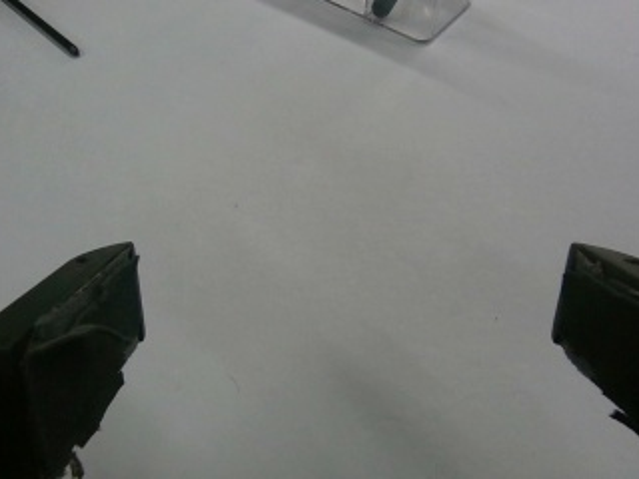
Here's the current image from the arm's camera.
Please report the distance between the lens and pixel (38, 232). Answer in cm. 19.0 cm.
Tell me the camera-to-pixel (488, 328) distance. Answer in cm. 16.9 cm.
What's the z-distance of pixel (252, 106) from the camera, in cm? 22.9 cm.
